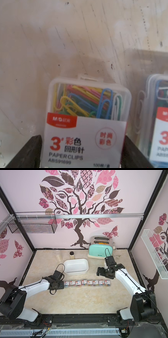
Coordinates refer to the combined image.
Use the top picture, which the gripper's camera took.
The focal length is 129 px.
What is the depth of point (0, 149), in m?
0.102
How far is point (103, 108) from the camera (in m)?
0.075
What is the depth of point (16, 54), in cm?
9.4
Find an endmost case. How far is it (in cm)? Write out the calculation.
Pixel: (86, 119)
Opposite edges: (44, 130), (123, 139)
Span in the image = √((123 - 44)² + (139 - 130)²) = 80 px
Physical span ≈ 4.6 cm
Distance from the camera = focal length × physical span / span in the image = 129 × 4.6 / 80 = 7.4 cm
